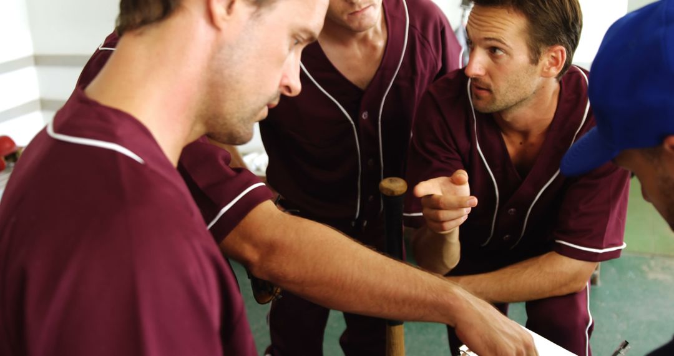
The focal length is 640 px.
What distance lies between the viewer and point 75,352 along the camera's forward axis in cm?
67

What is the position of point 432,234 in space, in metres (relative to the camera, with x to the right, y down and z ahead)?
(0.23, 0.14, 1.56)

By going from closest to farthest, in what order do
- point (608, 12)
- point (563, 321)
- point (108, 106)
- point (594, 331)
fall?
point (108, 106) < point (563, 321) < point (594, 331) < point (608, 12)

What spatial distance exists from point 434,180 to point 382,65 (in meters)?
0.39

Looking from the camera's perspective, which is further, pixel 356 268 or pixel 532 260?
pixel 532 260

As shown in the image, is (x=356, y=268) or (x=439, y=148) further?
(x=439, y=148)

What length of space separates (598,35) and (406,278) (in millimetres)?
2454

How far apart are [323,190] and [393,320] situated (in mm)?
588

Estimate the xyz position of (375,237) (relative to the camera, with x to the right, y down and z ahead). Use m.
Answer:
(0.11, 0.17, 1.88)

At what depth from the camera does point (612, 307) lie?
2535 mm

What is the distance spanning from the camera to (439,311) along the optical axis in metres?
1.15

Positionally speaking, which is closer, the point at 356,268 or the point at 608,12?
the point at 356,268

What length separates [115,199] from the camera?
69 centimetres

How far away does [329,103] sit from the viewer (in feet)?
5.61

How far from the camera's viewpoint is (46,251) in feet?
2.21

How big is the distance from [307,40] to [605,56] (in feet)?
1.59

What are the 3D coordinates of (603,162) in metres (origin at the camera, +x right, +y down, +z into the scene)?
(0.52, -0.03, 1.26)

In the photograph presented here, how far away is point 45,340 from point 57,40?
328 cm

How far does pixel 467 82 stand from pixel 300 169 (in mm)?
520

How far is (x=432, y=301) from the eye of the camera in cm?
115

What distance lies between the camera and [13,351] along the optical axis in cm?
75

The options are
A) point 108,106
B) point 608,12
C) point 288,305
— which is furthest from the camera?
point 608,12

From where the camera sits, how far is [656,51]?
95 cm
